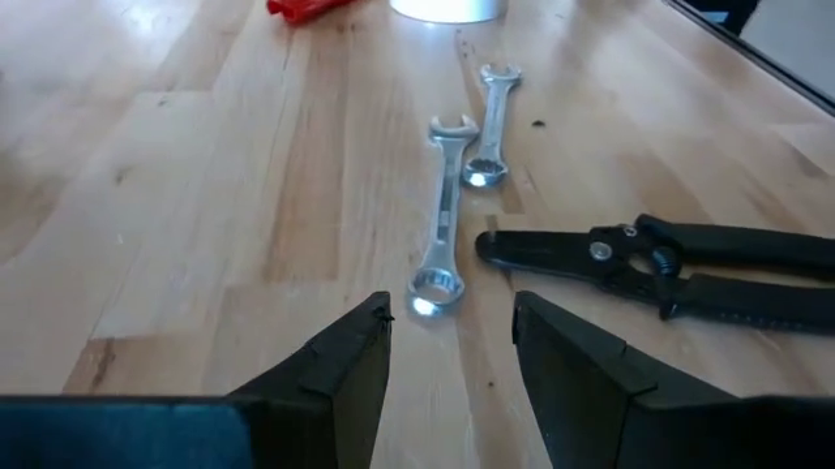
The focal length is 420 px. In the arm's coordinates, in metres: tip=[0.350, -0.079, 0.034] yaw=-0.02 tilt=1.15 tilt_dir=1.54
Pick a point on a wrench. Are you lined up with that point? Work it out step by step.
Wrench: at (436, 285)
Going straight down, the gripper lands at: (447, 390)
Gap right in the picture ≈ -0.004 m
Gap up in the picture ≈ 0.043 m
Picture right, in the arm's axes = (cos(yaw), sin(yaw)) = (cos(-0.02), sin(-0.02)) = (1.000, -0.020)
Picture up, in the arm's axes = (-sin(yaw), cos(yaw)) = (0.020, 1.000)
Move = gap right * picture right + gap up * picture up = -0.004 * (1.000, -0.020) + 0.043 * (0.020, 1.000) = (-0.003, 0.043) m
Goal = tip + move = (0.350, -0.079) + (-0.003, 0.043) = (0.347, -0.036) m
Length of the move = sqrt((-0.003)^2 + 0.043^2) = 0.043 m
Lined up (within 0.02 m)? 0.043 >= 0.02, so no
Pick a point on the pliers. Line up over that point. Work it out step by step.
Pliers: at (583, 255)
Going straight down, the gripper lands at: (447, 390)
Gap right in the picture ≈ 0.056 m
Gap up in the picture ≈ 0.053 m
Picture right, in the arm's axes = (cos(yaw), sin(yaw)) = (cos(-0.02), sin(-0.02)) = (1.000, -0.020)
Picture up, in the arm's axes = (-sin(yaw), cos(yaw)) = (0.020, 1.000)
Move = gap right * picture right + gap up * picture up = 0.056 * (1.000, -0.020) + 0.053 * (0.020, 1.000) = (0.057, 0.052) m
Goal = tip + move = (0.350, -0.079) + (0.057, 0.052) = (0.407, -0.027) m
Length of the move = sqrt(0.057^2 + 0.052^2) = 0.077 m
Lined up to begin with (within 0.02 m)? 0.077 >= 0.02, so no
